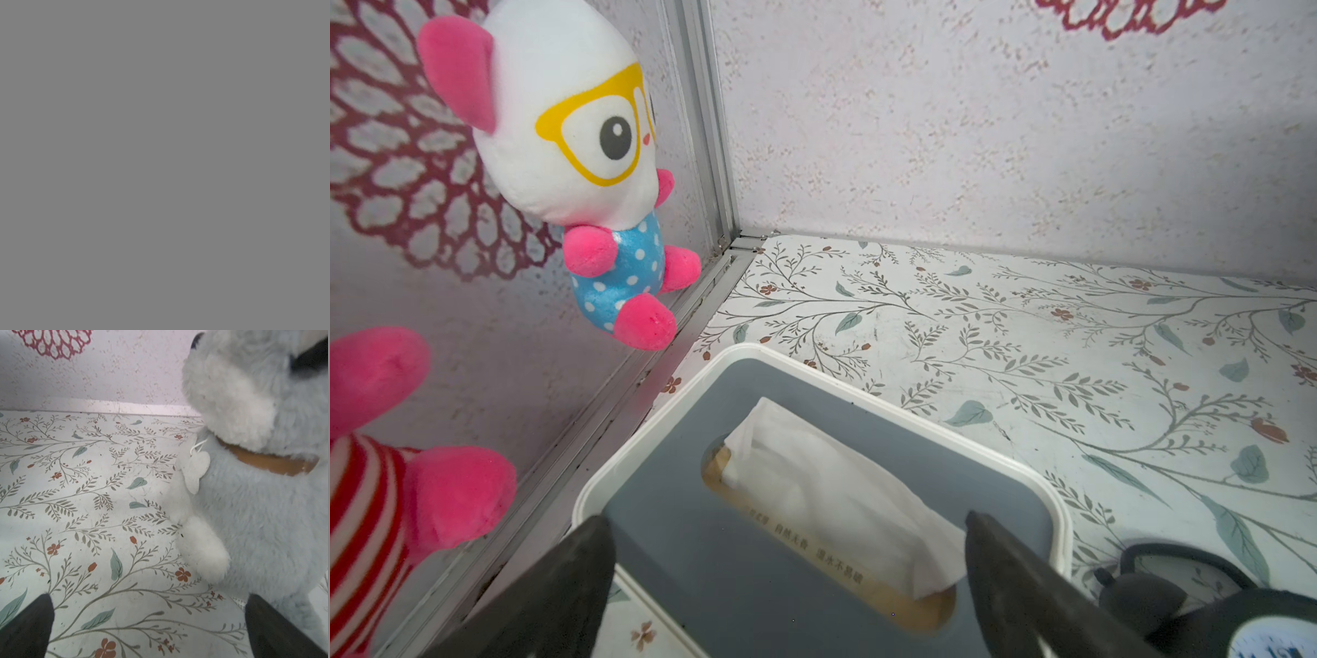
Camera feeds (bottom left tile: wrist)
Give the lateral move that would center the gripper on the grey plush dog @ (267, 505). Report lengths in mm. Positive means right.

78

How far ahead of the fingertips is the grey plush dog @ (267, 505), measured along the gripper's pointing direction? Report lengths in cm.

5

